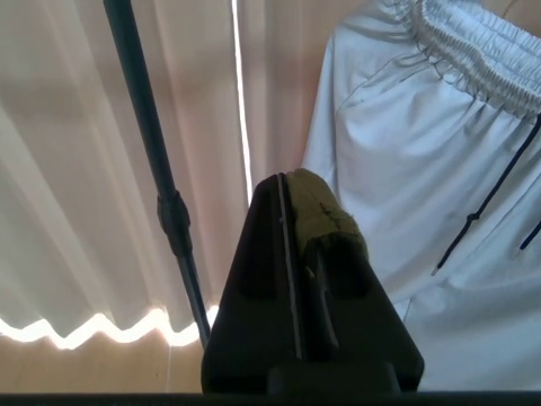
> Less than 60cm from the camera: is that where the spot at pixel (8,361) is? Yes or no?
No
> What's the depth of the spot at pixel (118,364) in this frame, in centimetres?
109.6
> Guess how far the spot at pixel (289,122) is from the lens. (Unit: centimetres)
70.4
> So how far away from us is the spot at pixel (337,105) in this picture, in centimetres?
51.0
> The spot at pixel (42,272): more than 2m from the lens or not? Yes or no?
No
